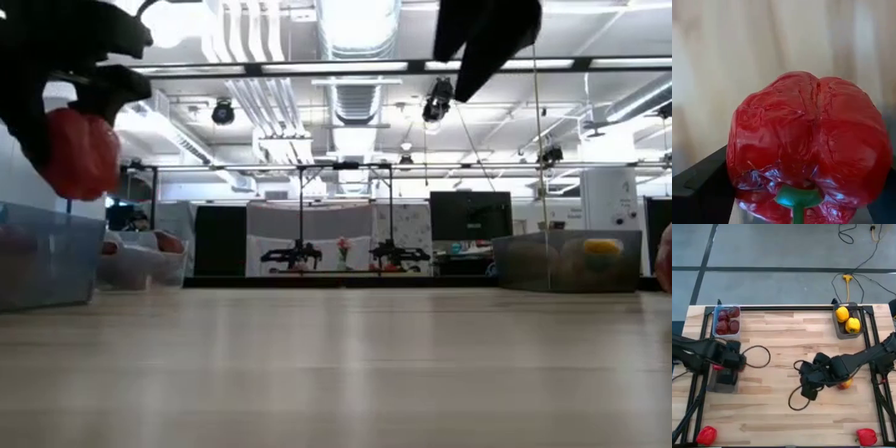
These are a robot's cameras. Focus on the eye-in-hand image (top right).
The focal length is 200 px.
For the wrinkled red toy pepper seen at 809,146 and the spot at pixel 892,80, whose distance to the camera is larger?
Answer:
The spot at pixel 892,80.
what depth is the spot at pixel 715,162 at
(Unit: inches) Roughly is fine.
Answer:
3 inches.
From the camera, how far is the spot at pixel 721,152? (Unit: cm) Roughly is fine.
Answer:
9 centimetres.
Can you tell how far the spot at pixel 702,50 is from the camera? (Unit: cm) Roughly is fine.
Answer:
24 centimetres.
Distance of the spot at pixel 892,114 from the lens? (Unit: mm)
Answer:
218 millimetres.
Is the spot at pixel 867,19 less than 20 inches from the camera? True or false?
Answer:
True.
